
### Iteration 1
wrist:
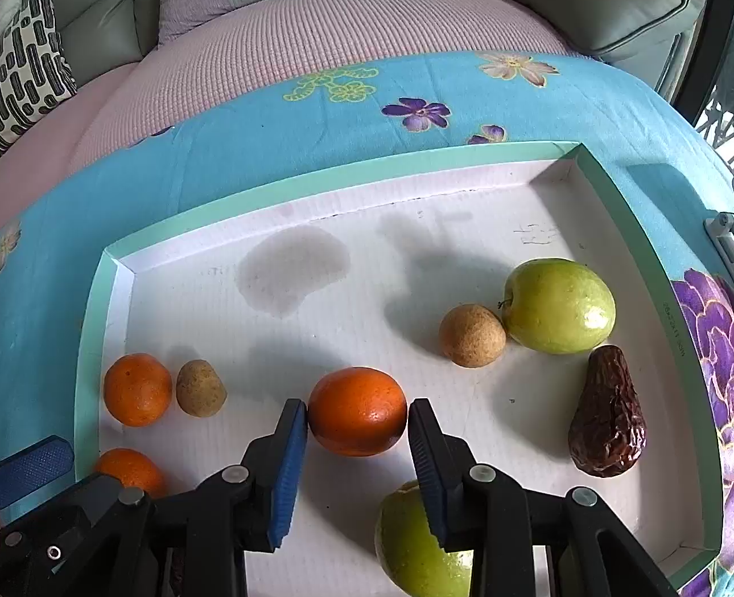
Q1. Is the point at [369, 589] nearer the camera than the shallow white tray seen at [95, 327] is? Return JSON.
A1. {"answer": true}

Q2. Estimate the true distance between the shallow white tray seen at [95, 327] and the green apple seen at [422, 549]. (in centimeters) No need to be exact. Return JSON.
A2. {"answer_cm": 19}


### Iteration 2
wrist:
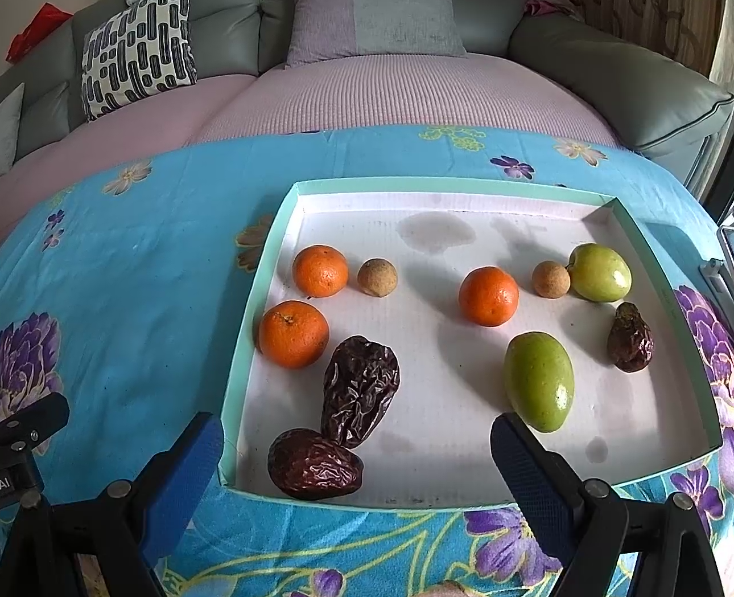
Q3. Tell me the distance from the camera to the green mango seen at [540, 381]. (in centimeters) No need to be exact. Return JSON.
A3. {"answer_cm": 15}

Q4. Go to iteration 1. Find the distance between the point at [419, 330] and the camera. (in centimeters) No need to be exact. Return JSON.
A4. {"answer_cm": 15}

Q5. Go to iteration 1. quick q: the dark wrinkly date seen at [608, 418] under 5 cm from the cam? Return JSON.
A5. {"answer": false}


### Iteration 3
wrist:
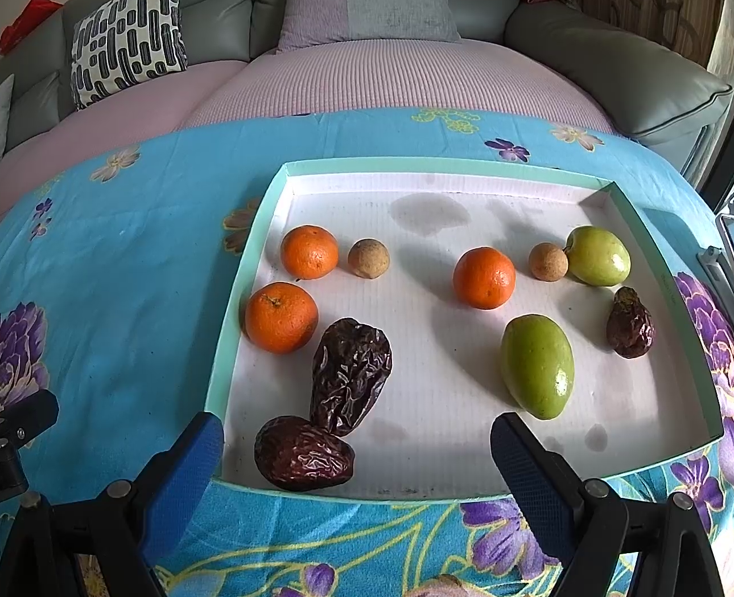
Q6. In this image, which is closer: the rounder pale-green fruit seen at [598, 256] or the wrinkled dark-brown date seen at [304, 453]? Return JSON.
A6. {"answer": "wrinkled dark-brown date"}

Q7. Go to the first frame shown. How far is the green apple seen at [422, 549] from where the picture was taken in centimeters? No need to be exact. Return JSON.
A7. {"answer_cm": 8}

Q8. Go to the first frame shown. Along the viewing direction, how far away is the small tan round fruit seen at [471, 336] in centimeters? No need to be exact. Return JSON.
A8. {"answer_cm": 12}

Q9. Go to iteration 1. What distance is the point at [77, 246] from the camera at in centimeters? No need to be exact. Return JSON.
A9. {"answer_cm": 22}

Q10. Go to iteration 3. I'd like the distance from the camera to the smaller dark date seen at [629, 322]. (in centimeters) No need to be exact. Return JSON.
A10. {"answer_cm": 16}

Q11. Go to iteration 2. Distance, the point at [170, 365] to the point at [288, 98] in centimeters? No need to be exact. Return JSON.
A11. {"answer_cm": 47}

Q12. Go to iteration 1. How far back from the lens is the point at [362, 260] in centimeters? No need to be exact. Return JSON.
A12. {"answer_cm": 17}

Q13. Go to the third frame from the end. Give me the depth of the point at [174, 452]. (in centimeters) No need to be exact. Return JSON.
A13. {"answer_cm": 14}

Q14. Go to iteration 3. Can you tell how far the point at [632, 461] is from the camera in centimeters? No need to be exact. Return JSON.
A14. {"answer_cm": 14}

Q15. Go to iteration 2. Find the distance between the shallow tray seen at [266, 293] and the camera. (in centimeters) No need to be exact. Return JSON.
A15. {"answer_cm": 21}

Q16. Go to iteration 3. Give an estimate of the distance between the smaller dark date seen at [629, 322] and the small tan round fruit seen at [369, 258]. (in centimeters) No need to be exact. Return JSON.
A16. {"answer_cm": 16}

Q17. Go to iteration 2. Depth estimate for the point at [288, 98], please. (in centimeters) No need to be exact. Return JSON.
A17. {"answer_cm": 49}

